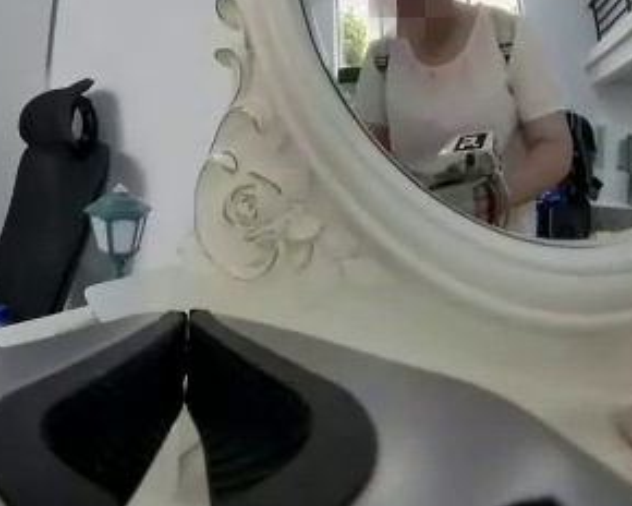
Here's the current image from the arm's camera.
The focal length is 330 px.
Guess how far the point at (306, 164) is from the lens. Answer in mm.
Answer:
290
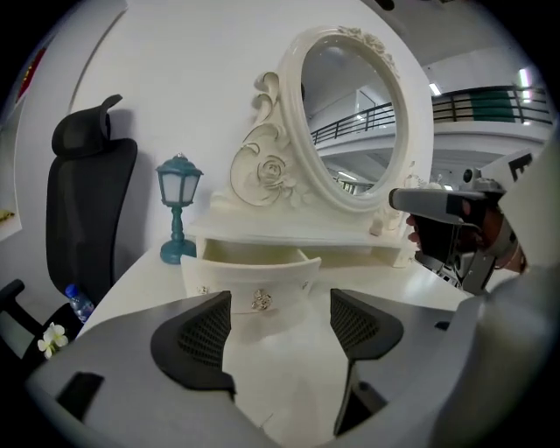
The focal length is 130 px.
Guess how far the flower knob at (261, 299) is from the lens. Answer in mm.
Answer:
149
